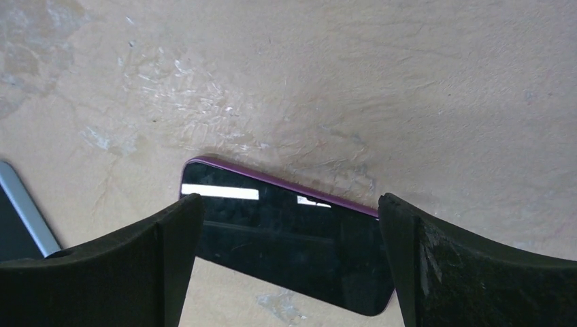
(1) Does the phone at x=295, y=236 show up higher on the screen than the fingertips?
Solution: No.
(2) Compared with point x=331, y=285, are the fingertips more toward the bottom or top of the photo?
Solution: The fingertips are nearer the top of the photo than point x=331, y=285.
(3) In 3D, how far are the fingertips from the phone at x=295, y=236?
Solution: About 44 millimetres from the phone at x=295, y=236.
